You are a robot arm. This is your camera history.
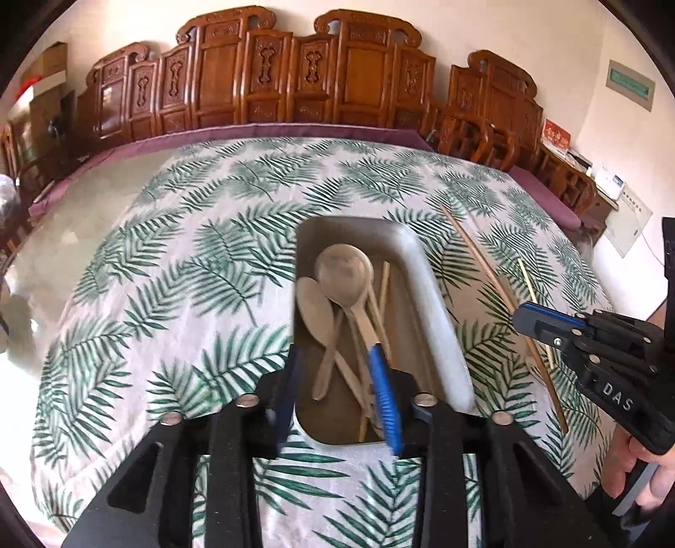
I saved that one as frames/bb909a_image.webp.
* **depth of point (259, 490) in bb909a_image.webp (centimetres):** 13.6
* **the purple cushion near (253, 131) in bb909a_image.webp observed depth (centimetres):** 89.0
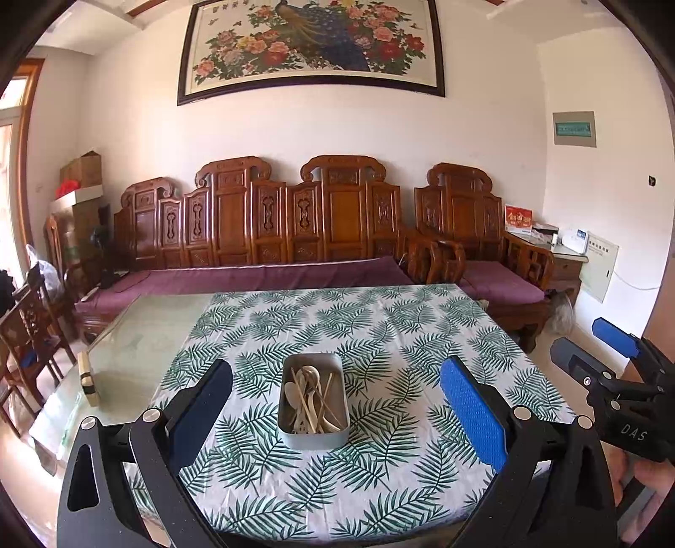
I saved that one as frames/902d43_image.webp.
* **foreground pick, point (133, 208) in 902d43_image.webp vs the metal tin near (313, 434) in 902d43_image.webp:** metal tin near (313, 434) in 902d43_image.webp
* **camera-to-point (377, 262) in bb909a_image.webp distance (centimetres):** 28.7
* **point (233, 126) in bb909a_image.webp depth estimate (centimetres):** 93.3
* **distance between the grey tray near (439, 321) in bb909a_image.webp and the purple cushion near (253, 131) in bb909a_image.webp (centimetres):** 105.2
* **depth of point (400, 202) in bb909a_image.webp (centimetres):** 39.3
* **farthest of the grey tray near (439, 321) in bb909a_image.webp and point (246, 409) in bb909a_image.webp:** grey tray near (439, 321) in bb909a_image.webp
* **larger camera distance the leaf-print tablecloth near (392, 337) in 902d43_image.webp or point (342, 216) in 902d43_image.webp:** point (342, 216) in 902d43_image.webp
